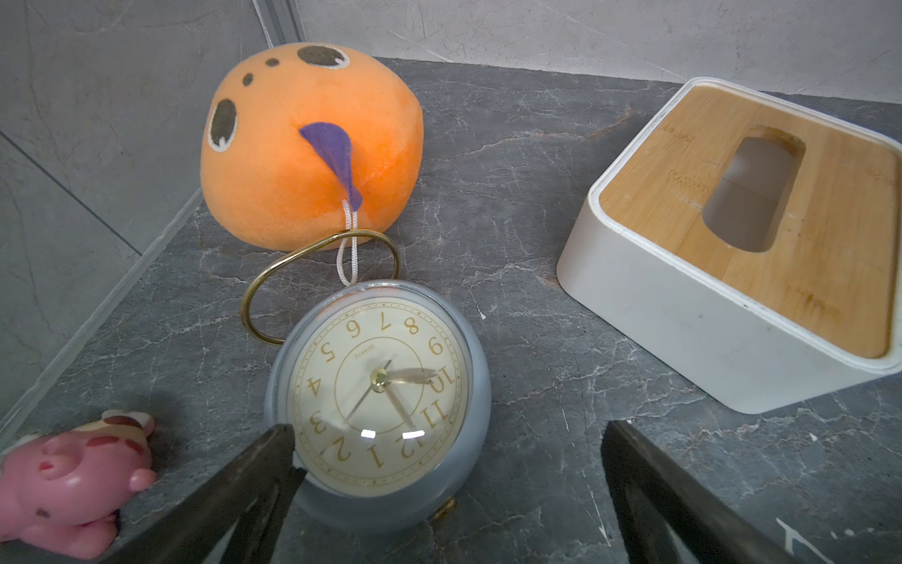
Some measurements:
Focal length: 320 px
[request] A stop to keep the orange plush at pixel [313, 146] from being dragged toward the gripper should go on which side of the orange plush at pixel [313, 146], left or right, in the camera's view?
[reply] right
[request] If the gripper swept sideways toward the orange plush at pixel [313, 146], which of its sides, right or left, would the gripper reach first, as seen from the camera?
[reply] right
[request] When handing tools across in bottom-to-top image order, which of the clock at pixel [378, 390] or the orange plush at pixel [313, 146] passes over last?
[reply] the orange plush
